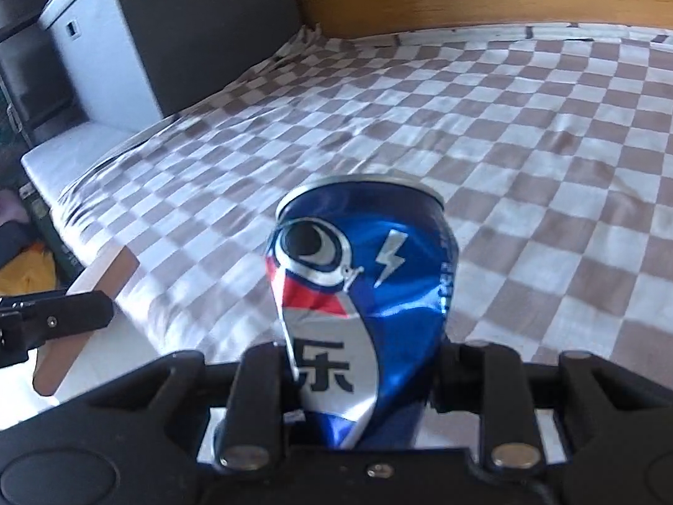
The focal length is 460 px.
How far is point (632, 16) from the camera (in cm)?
51.1
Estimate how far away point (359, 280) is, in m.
0.09
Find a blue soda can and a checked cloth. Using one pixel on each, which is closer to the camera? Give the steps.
Blue soda can: pixel (367, 307), depth ≈ 8.8 cm
Checked cloth: pixel (623, 183), depth ≈ 32.9 cm
Depths: 8.8 < 32.9
Answer: blue soda can
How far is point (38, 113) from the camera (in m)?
1.09
